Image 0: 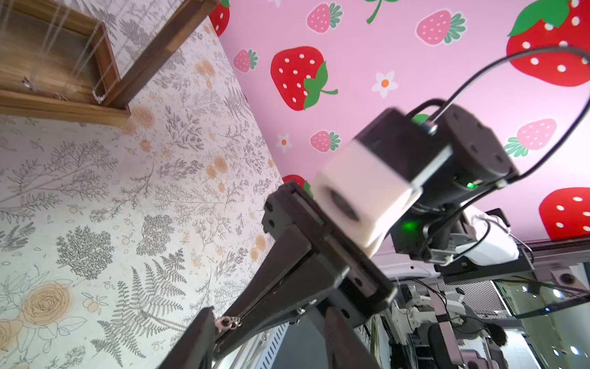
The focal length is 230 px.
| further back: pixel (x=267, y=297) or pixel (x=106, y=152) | Pixel (x=106, y=152) |
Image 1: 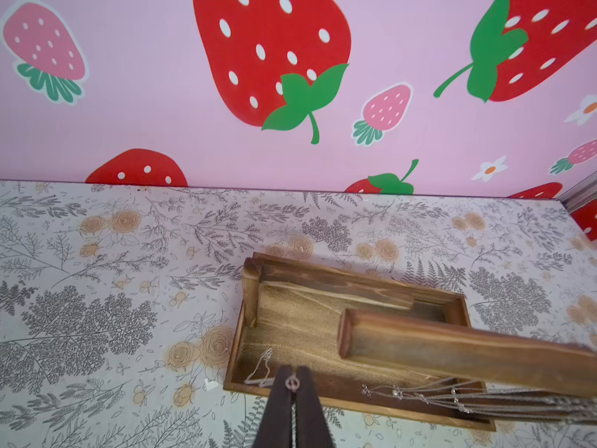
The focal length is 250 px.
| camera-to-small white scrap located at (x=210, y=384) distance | 28 centimeters |
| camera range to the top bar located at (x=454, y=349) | 9 centimeters |
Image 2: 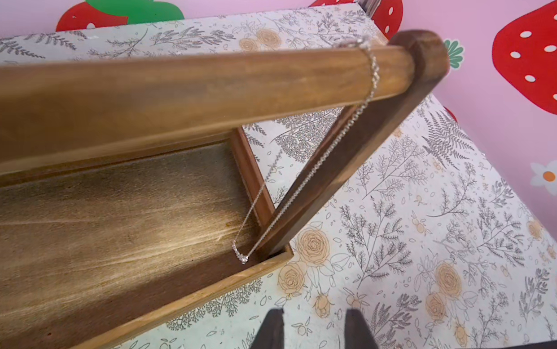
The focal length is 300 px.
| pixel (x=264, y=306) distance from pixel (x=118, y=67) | 26 centimeters |
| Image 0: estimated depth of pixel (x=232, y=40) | 72 centimeters |
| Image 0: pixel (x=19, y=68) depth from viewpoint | 26 centimeters |
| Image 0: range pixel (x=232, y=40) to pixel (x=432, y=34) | 55 centimeters |
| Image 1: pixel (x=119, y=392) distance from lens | 26 centimeters |
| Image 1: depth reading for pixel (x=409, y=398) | 29 centimeters |
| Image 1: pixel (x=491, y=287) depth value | 40 centimeters |
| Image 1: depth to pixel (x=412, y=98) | 36 centimeters |
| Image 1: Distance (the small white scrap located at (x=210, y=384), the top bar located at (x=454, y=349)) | 28 centimeters |
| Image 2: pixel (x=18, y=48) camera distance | 34 centimeters |
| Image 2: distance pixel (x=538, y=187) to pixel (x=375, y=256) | 39 centimeters |
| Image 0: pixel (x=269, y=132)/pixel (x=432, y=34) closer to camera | Pixel (x=432, y=34) |
